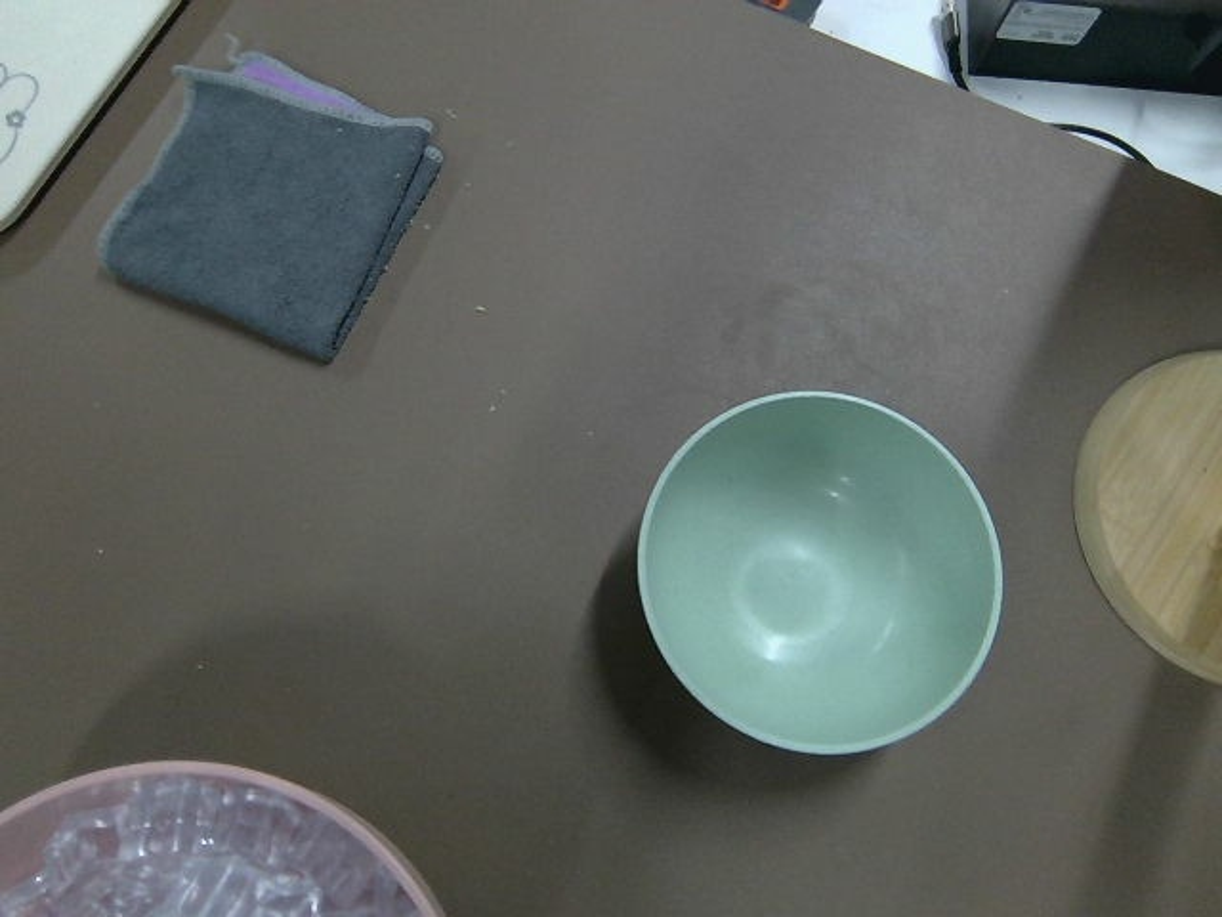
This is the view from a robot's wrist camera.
**Question:** Tell me if the green bowl would slide into a 8.9 inches opening without touching the sides.
**Answer:** yes

**Question:** Depth reading at the green bowl (inches)?
**Answer:** 14.7 inches

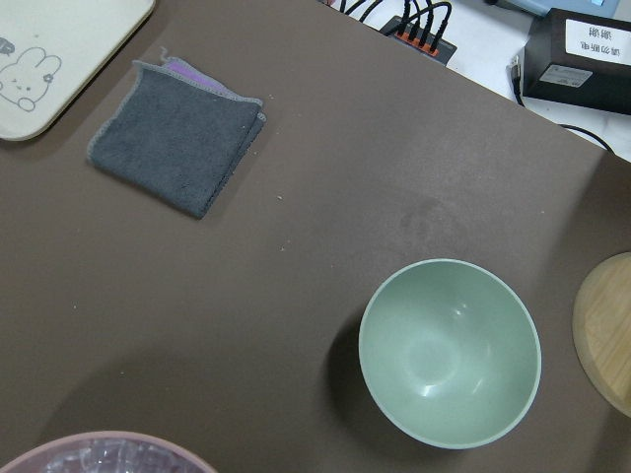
**Question:** Depth reading at the green bowl (inches)?
**Answer:** 14.9 inches

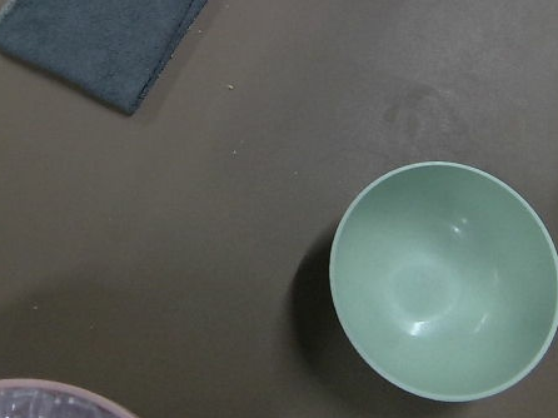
**Question:** Depth reading at the green bowl (inches)?
**Answer:** 14.8 inches

